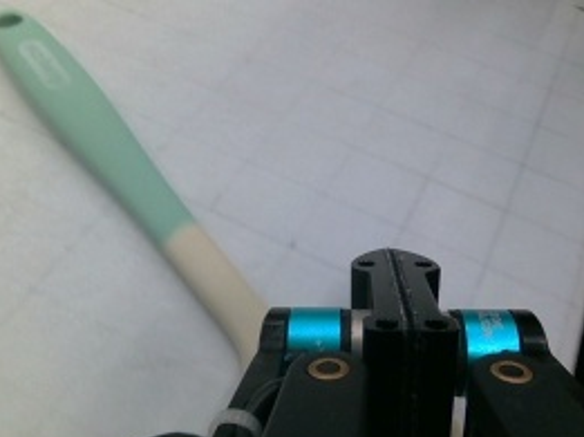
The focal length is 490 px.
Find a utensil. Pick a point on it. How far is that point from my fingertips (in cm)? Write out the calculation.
Where the fingertips would meet: pixel (386, 301), depth ≈ 11.4 cm
Utensil: pixel (95, 135), depth ≈ 13.5 cm
Ahead = object depth - fingertip depth = 13.5 - 11.4 = 2.1 cm
Right of the fingertips ≈ -7.9 cm
Down from the fingertips ≈ -4.5 cm
Straight-line distance = √(ahead² + right² + down²) = √(2.1² + (-7.9)² + (-4.5)²) = 9.3 cm
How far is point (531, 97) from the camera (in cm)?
16.5
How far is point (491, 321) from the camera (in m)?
0.08
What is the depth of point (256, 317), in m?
0.11
